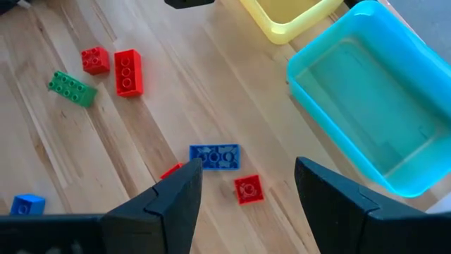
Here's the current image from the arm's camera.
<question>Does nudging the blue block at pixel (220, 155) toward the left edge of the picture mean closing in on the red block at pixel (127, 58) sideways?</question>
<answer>Yes.</answer>
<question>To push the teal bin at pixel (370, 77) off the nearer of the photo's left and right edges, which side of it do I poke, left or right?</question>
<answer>Left.</answer>
